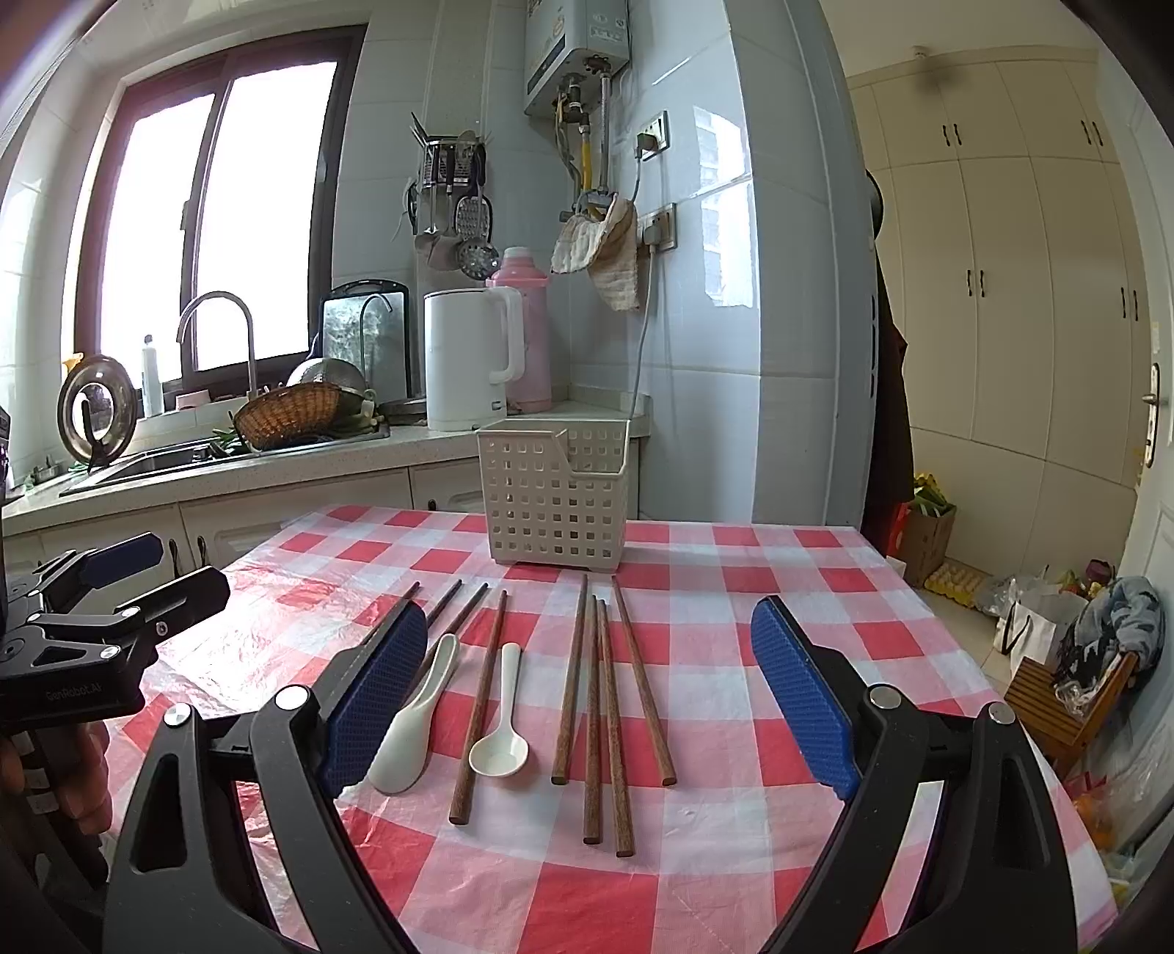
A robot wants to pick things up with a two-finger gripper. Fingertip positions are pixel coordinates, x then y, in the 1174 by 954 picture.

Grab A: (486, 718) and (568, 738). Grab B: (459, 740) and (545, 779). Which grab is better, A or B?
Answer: B

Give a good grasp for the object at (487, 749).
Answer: [[467, 740], [544, 768]]

